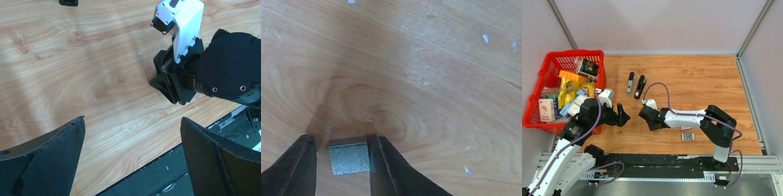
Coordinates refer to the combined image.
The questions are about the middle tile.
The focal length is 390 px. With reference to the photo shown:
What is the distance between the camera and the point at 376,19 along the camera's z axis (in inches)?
5.30

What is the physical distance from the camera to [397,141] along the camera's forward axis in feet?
0.502

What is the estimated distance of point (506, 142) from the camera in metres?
0.158

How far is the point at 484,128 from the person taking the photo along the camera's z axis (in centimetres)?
15.5

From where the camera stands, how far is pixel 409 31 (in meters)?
0.137

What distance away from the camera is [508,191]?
0.547 feet

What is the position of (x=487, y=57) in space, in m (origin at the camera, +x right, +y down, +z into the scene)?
(0.034, -0.015, 0.144)

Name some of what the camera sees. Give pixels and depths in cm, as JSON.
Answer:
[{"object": "staples", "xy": [349, 157], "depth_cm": 15.2}]

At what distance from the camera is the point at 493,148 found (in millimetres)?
158

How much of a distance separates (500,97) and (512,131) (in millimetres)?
16

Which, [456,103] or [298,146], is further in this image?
[456,103]

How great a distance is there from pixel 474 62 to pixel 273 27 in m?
0.073

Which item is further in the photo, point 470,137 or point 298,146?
point 470,137

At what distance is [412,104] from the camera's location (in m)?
0.148

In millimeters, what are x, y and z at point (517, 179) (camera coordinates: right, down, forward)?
(50, 33, 165)

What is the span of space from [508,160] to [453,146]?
23 mm

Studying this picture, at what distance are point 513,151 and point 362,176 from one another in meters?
0.061
